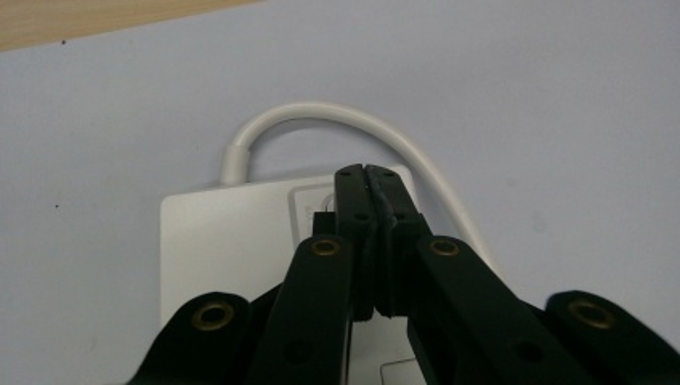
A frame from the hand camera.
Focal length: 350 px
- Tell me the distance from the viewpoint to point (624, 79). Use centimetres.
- 16.8 centimetres
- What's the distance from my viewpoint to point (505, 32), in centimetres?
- 17.4 centimetres
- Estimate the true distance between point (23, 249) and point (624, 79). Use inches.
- 10.7 inches
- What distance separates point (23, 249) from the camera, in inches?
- 5.1 inches
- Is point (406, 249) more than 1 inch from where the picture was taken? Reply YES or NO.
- YES
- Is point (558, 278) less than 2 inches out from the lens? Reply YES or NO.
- NO
